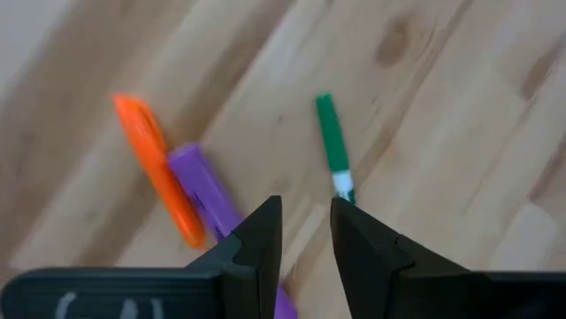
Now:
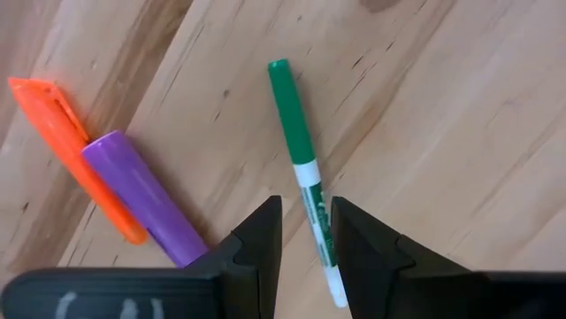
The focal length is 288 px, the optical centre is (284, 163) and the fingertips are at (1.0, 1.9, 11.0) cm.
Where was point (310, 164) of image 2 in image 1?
[347, 173]
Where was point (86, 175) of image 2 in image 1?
[163, 180]
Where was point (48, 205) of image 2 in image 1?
[115, 211]
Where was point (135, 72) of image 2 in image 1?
[211, 98]
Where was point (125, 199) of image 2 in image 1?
[194, 205]
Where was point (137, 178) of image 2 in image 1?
[210, 185]
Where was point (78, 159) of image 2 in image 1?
[158, 166]
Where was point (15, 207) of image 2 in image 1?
[81, 215]
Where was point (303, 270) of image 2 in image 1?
[333, 277]
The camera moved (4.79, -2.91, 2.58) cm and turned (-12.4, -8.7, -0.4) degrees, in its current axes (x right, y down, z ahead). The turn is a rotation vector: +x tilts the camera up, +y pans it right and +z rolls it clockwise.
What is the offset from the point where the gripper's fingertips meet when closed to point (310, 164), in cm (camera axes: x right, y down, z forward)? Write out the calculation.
Match in image 1: (347, 173)
Lens distortion: small
Corrected for the turn = (347, 173) rotated by (12.4, 8.7, 0.4) degrees = (397, 110)
Shift in x = 397 - 310 = 87 px
Pixels from centre = 397 - 284 = 113 px
Depth = (focal length * move right - pixels from centre * move ahead) / shift = (288 * 4.79 - 113 * 2.58) / 87 = (1379.52 - 291.54) / 87 = 1087.98 / 87 = 12.5 cm
Right of the camera = (x - centre x) * depth / focal length = (310 - 284) * 12.5 / 288 = 1.1 cm
Down from the camera = (y - centre y) * depth / focal length = (164 - 163) * 12.5 / 288 = 0.0 cm
From the fingertips = (right, down, depth) - fingertips = (1.1, 0.0, 12.5) - (1.0, 1.9, 11.0) = (0.1, -1.9, 1.5) cm
Would closing now pinch that exact spot? no
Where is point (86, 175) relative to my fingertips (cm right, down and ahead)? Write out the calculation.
Match in image 1: (163, 180)
Lens distortion: small
Corrected for the turn = (163, 180) rotated by (12.4, 8.7, 0.4) degrees = (211, 117)
Shift in x = 211 - 86 = 125 px
Pixels from centre = 211 - 284 = -73 px
Depth = (focal length * move right - pixels from centre * move ahead) / shift = (288 * 4.79 - (-73) * 2.58) / 125 = (1379.52 - (-188.34)) / 125 = 1567.86 / 125 = 12.5 cm
Right of the camera = (x - centre x) * depth / focal length = (86 - 284) * 12.5 / 288 = -8.6 cm
Down from the camera = (y - centre y) * depth / focal length = (175 - 163) * 12.5 / 288 = 0.5 cm
From the fingertips = (right, down, depth) - fingertips = (-8.6, 0.5, 12.5) - (1.0, 1.9, 11.0) = (-9.6, -1.4, 1.5) cm
Would closing now pinch that exact spot? no
